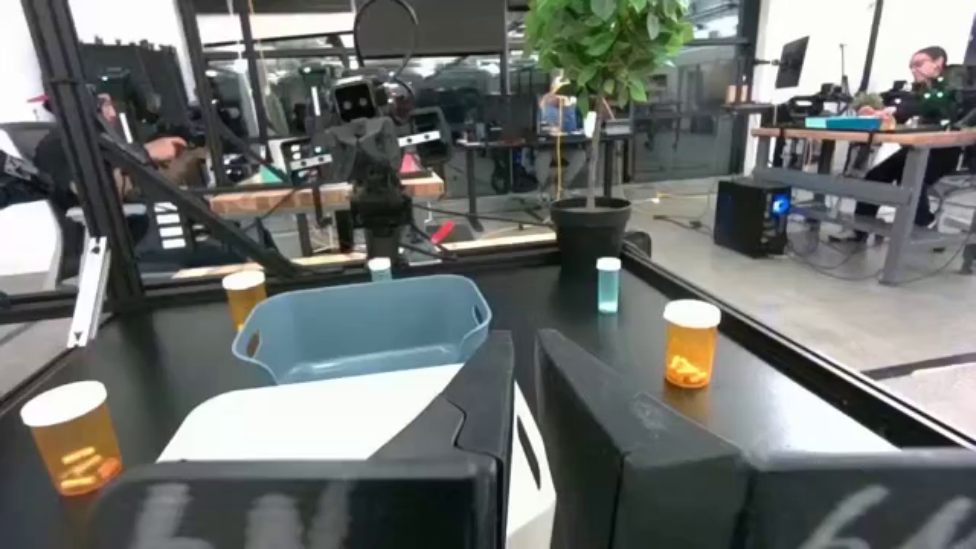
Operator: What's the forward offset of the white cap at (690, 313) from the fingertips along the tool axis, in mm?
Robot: 289
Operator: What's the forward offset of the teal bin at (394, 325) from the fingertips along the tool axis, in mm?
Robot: 351
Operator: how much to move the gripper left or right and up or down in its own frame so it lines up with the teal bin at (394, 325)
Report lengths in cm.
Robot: 10.3 left, 17.3 down
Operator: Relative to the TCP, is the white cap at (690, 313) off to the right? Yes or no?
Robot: Yes.
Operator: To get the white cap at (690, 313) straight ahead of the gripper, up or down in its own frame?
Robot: down
